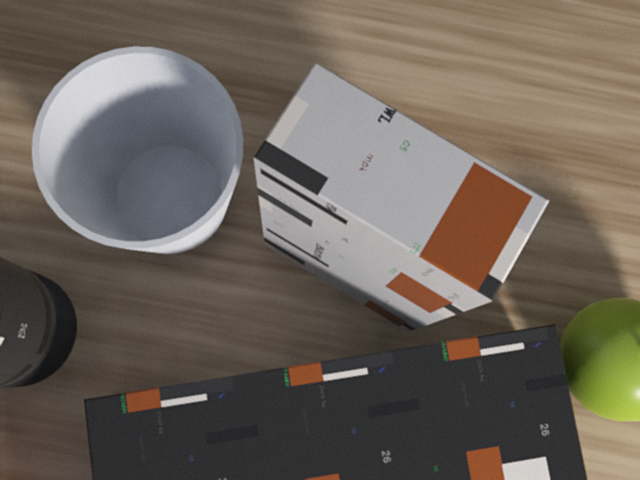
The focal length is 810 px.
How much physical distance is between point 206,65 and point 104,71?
0.105 m

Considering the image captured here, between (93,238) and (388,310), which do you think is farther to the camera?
(388,310)

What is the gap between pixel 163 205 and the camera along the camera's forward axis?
43.2 cm

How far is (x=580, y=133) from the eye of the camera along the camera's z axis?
17.87 inches

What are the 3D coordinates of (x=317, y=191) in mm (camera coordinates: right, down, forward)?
(-1, -16, 260)

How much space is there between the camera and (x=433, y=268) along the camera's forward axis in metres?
0.262

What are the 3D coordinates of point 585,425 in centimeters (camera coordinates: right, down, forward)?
(14.0, 9.8, 42.7)

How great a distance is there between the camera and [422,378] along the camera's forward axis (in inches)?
14.30

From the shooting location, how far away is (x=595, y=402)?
389 mm

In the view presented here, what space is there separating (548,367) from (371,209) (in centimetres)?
15.4

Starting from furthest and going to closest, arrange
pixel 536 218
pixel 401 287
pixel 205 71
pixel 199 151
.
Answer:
pixel 199 151
pixel 205 71
pixel 401 287
pixel 536 218

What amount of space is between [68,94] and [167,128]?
2.95 inches

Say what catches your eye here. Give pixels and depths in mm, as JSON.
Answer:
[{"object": "cup", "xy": [139, 150], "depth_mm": 432}]

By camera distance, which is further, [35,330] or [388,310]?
[388,310]

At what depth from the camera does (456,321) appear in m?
0.433

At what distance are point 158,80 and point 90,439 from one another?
163 mm

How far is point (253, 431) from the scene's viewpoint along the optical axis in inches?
14.01

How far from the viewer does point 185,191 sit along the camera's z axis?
43.4 cm
